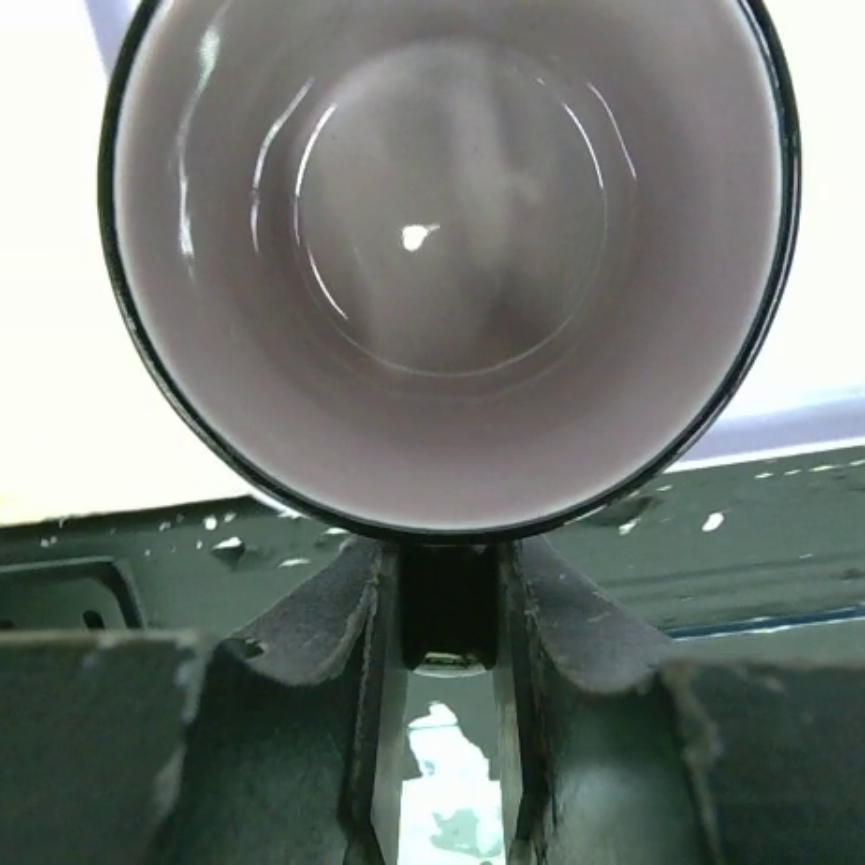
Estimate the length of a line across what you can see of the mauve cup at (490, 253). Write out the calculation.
Real size ≈ 8.7 cm
Endpoints: (107, 253), (791, 253)
Size in pixels = 791 - 107 = 684 px
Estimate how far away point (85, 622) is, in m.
0.242
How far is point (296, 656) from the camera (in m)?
0.071
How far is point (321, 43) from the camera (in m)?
0.120
